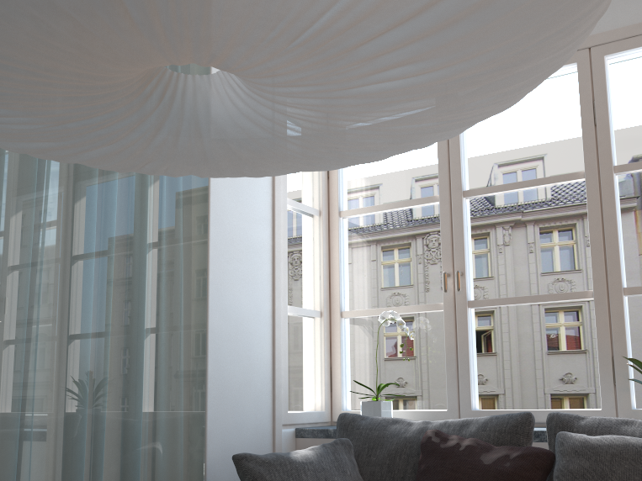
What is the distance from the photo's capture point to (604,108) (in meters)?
3.26

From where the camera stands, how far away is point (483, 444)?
2.58 metres

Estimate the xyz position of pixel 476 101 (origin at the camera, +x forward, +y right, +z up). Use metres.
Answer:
(1.39, 0.29, 0.26)

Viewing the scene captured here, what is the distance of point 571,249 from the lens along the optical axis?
58.2 m

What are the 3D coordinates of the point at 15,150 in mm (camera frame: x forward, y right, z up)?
(1636, -662, 194)

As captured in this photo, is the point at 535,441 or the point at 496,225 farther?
the point at 496,225

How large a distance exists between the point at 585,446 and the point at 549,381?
193 ft

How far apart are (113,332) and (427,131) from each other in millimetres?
1545

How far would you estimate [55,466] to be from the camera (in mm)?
2335

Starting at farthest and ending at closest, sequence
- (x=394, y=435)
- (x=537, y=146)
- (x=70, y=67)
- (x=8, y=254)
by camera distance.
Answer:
(x=537, y=146)
(x=394, y=435)
(x=8, y=254)
(x=70, y=67)

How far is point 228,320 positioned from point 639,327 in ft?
187

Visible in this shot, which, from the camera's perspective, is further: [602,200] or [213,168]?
[602,200]

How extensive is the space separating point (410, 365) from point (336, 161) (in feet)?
209

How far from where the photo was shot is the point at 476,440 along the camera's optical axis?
8.55 ft

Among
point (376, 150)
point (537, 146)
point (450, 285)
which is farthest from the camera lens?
point (537, 146)

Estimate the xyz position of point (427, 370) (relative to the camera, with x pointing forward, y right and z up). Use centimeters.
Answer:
(6320, 909, -1114)

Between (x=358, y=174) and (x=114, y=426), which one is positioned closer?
(x=114, y=426)

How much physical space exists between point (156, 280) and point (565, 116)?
27.8m

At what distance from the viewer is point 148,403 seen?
2701 mm

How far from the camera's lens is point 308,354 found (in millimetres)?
39219

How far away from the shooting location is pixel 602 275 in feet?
10.3

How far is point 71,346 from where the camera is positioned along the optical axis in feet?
8.03

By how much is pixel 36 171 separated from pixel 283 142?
4.09ft
